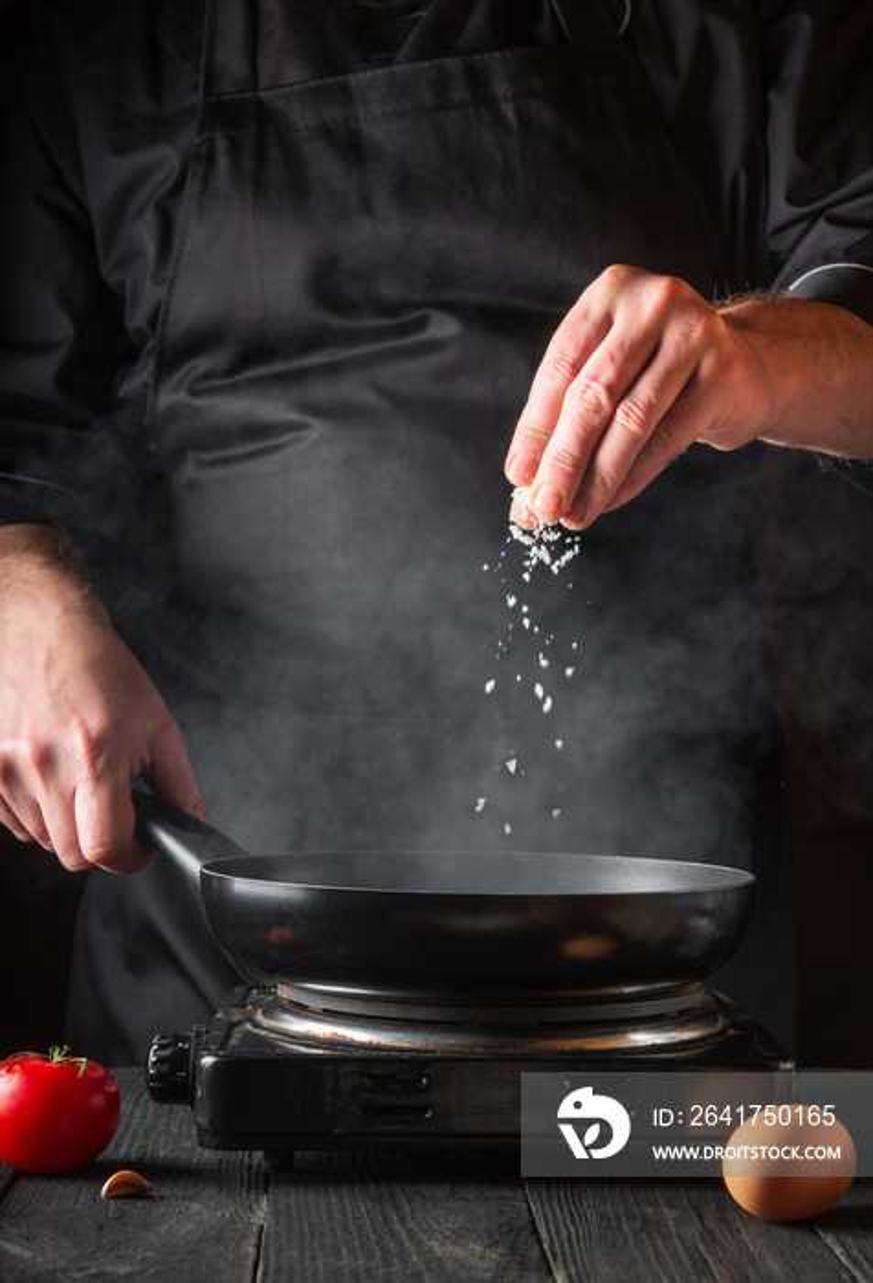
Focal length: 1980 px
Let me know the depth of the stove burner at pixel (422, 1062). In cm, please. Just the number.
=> 85.8
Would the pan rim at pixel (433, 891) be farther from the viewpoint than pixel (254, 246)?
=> no
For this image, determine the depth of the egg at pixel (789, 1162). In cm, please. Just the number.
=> 80.9
